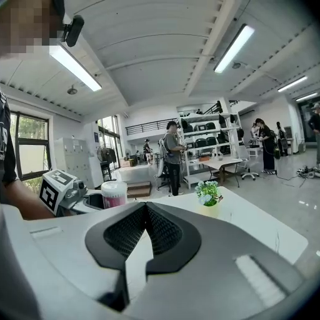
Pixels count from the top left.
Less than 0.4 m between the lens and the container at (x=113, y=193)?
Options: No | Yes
Yes
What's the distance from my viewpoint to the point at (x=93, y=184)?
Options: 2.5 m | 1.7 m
2.5 m
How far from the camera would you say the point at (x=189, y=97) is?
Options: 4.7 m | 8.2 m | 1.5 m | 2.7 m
2.7 m
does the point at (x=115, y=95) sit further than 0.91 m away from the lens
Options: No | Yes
Yes
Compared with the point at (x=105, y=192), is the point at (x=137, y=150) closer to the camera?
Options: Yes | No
No
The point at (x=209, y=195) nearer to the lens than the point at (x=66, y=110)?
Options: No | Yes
Yes
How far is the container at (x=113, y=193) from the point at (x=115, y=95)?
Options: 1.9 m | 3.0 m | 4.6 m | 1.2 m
3.0 m
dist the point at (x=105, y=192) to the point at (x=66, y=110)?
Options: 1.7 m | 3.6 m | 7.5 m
3.6 m
